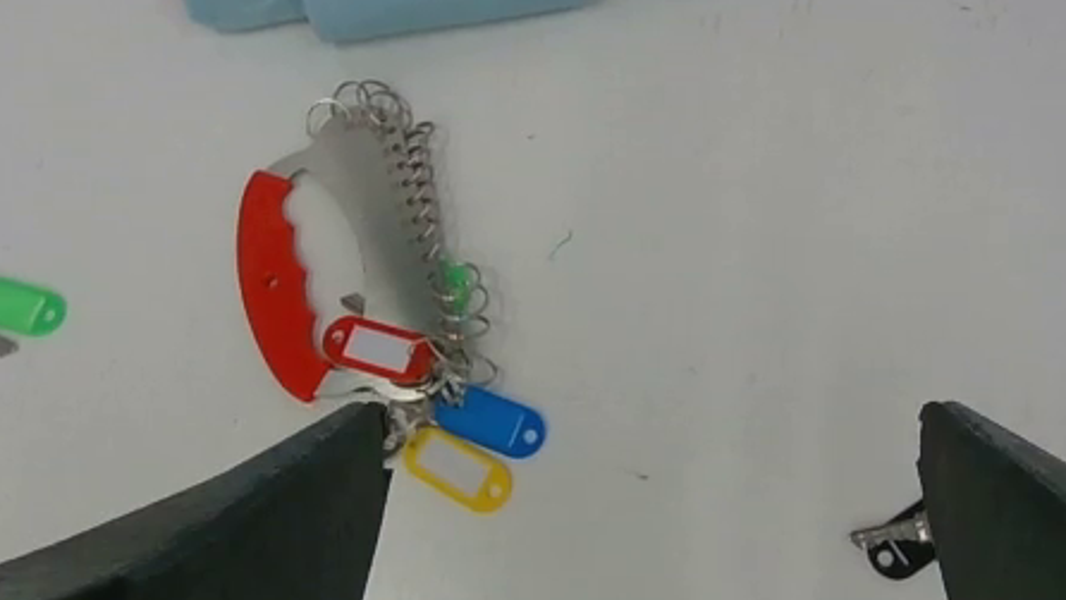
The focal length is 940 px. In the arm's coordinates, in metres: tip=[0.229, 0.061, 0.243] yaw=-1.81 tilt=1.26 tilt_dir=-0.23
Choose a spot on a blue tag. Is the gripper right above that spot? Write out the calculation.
Blue tag: at (486, 419)
Where the gripper would land: (675, 569)
Offset right in the picture ≈ -0.078 m
Offset up in the picture ≈ 0.061 m
Picture right, in the arm's axes = (cos(yaw), sin(yaw)) = (cos(-1.81), sin(-1.81)) = (-0.237, -0.972)
Picture up, in the arm's axes = (-sin(yaw), cos(yaw)) = (0.972, -0.237)
Move = offset right × picture right + offset up × picture up = -0.078 × (-0.237, -0.972) + 0.061 × (0.972, -0.237) = (0.078, 0.061) m
New position = tip + move = (0.229, 0.061) + (0.078, 0.061) = (0.307, 0.122) m
Distance to move = √(0.078² + 0.061²) = 0.099 m
Lined up (within 0.02 m)? 0.099 ≥ 0.02, so no
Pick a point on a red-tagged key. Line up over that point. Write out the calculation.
Red-tagged key: at (359, 345)
Where the gripper would land: (675, 569)
Offset right in the picture ≈ -0.135 m
Offset up in the picture ≈ 0.094 m
Picture right, in the arm's axes = (cos(yaw), sin(yaw)) = (cos(-1.81), sin(-1.81)) = (-0.237, -0.972)
Picture up, in the arm's axes = (-sin(yaw), cos(yaw)) = (0.972, -0.237)
Move = offset right × picture right + offset up × picture up = -0.135 × (-0.237, -0.972) + 0.094 × (0.972, -0.237) = (0.123, 0.109) m
New position = tip + move = (0.229, 0.061) + (0.123, 0.109) = (0.352, 0.170) m
Distance to move = √(0.123² + 0.109²) = 0.164 m
Lined up before the move (within 0.02 m)? 0.164 ≥ 0.02, so no
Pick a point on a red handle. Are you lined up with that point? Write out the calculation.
Red handle: at (273, 280)
Where the gripper would land: (675, 569)
Offset right in the picture ≈ -0.179 m
Offset up in the picture ≈ 0.126 m
Picture right, in the arm's axes = (cos(yaw), sin(yaw)) = (cos(-1.81), sin(-1.81)) = (-0.237, -0.972)
Picture up, in the arm's axes = (-sin(yaw), cos(yaw)) = (0.972, -0.237)
Move = offset right × picture right + offset up × picture up = -0.179 × (-0.237, -0.972) + 0.126 × (0.972, -0.237) = (0.165, 0.144) m
New position = tip + move = (0.229, 0.061) + (0.165, 0.144) = (0.394, 0.205) m
Distance to move = √(0.165² + 0.144²) = 0.219 m
Lined up (within 0.02 m)? 0.219 ≥ 0.02, so no
